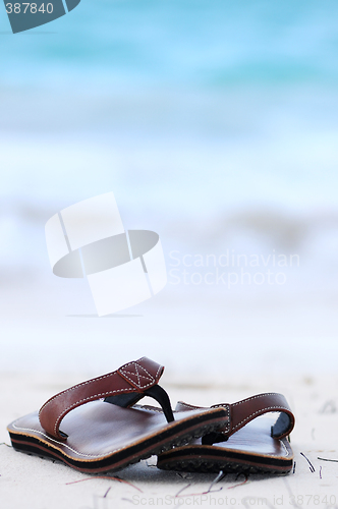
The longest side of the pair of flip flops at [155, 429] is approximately 12 inches.
